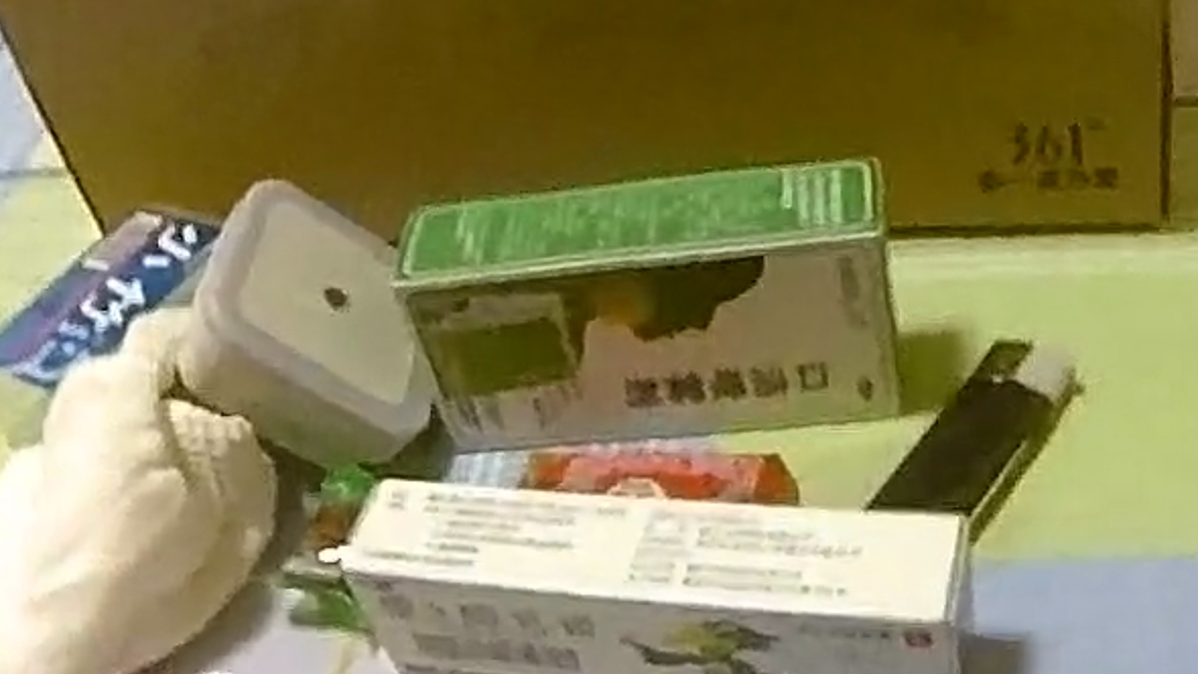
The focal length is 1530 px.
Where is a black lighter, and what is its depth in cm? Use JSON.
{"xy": [979, 429], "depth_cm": 35.4}
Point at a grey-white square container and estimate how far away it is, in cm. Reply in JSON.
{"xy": [319, 327], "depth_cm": 37.0}
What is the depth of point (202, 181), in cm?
44.7
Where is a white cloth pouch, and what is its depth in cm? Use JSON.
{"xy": [116, 530], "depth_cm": 32.4}
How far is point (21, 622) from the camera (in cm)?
32.6
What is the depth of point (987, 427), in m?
0.355
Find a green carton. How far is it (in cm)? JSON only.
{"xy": [654, 297], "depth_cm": 35.1}
